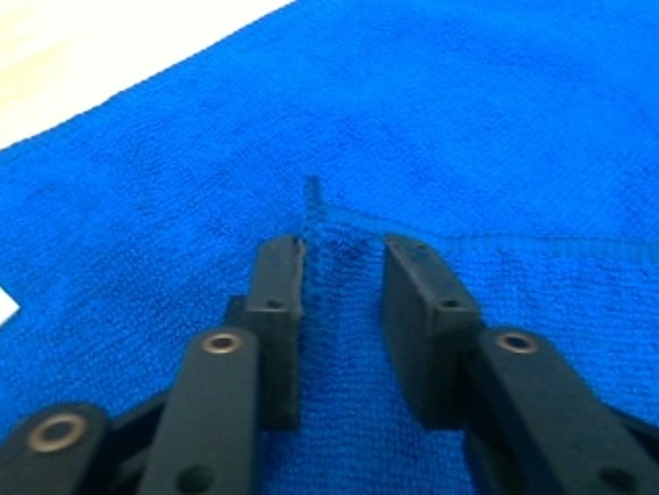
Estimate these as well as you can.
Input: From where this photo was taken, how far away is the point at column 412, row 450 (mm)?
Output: 84 mm
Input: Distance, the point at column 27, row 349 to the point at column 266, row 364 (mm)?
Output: 53 mm
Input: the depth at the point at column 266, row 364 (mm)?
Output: 71 mm
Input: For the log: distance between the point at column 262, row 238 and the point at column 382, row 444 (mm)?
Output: 50 mm
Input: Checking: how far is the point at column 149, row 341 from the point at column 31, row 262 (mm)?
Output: 33 mm
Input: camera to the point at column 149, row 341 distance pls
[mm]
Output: 89 mm
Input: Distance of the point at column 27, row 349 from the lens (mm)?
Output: 86 mm
